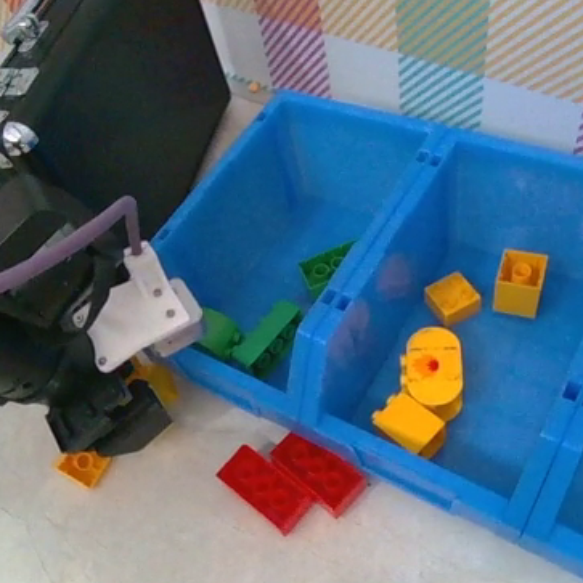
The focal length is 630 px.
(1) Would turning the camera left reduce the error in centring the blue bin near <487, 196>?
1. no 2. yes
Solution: 1
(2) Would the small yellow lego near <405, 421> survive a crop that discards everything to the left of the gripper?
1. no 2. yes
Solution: 2
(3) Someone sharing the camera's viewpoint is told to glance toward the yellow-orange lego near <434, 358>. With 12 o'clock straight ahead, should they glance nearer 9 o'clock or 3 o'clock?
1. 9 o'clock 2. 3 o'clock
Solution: 2
